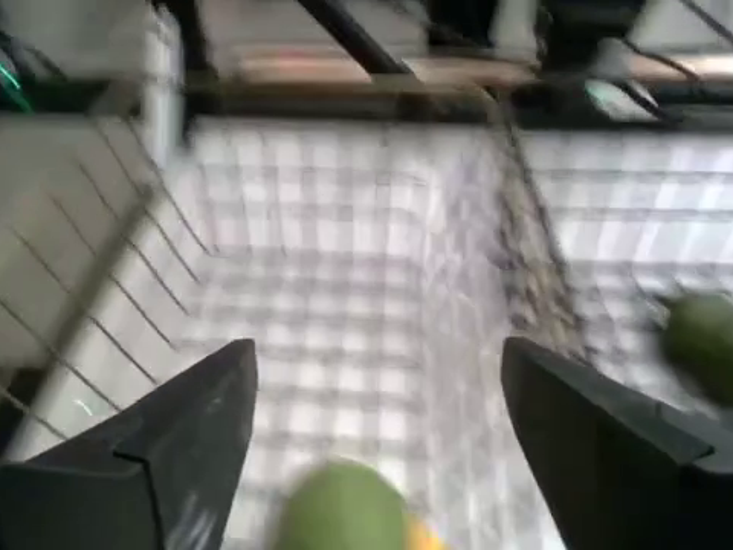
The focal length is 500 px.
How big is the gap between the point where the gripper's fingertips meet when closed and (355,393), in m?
0.186

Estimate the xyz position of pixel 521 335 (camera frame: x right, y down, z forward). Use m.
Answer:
(0.098, 0.038, 0.323)

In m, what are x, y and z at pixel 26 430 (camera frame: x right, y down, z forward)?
(-0.185, 0.084, 0.256)

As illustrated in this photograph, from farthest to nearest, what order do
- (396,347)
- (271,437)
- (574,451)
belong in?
(396,347) > (271,437) > (574,451)

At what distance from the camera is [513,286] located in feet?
1.151

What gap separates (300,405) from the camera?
0.918 ft

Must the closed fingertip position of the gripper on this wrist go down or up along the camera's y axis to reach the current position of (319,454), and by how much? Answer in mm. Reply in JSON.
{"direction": "down", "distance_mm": 76}

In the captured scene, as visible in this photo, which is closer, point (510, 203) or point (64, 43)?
point (510, 203)

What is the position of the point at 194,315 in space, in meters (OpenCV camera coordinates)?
(-0.113, 0.027, 0.320)

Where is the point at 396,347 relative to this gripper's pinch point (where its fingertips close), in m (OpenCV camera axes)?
(0.015, 0.026, 0.202)

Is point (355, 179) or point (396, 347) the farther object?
point (355, 179)

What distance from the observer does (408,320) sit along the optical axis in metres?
0.327

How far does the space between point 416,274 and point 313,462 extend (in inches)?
5.94

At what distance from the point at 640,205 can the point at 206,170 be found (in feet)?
1.184

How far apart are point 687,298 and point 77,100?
54.0 centimetres

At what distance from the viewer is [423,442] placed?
27.0 centimetres

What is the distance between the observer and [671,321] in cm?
30.3

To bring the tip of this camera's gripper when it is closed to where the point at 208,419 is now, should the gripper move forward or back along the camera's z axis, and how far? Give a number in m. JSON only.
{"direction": "back", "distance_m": 0.034}

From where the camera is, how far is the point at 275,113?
47.8 cm

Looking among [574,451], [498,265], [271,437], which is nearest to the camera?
[574,451]

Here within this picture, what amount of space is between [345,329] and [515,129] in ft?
0.912

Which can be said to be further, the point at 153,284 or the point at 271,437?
the point at 153,284

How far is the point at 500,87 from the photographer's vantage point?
1.565ft

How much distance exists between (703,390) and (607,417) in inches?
10.74

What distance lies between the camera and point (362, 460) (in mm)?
261

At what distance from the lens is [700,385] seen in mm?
292

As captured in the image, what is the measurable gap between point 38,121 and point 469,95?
424 mm
